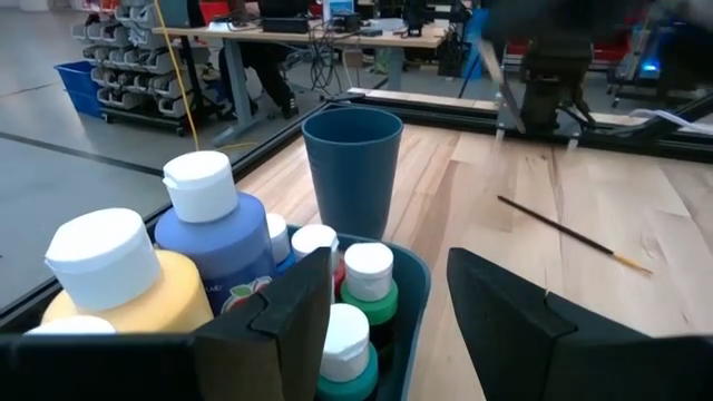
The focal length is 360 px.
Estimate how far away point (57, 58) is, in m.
3.964
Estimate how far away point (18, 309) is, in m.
0.277
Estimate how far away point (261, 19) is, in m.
2.140
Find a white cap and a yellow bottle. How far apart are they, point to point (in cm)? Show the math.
White cap: pixel (100, 256), depth ~ 10.4 cm
Yellow bottle: pixel (132, 284), depth ~ 11.4 cm
Offset in the image plane ~ 1.1 cm
Depth offset = 11.4 - 10.4 = 1.0 cm
Straight-line distance = sqrt(offset in the image plane**2 + depth offset**2) = sqrt(1.1**2 + 1.0**2) = 1.5 cm
